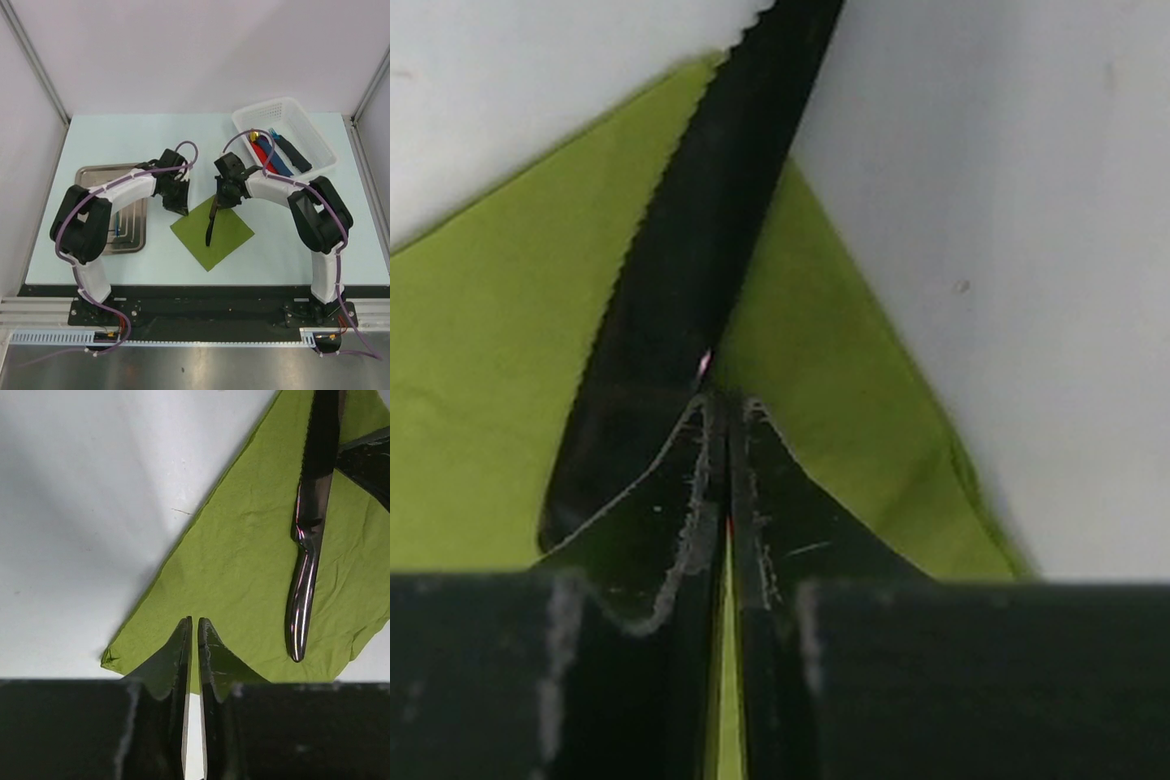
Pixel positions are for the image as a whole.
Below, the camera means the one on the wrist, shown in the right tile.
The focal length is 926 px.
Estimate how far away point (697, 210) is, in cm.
13.7
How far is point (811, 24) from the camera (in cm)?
12.2
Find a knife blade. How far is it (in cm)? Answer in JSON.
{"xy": [690, 250], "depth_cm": 14.0}
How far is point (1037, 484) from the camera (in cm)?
14.6
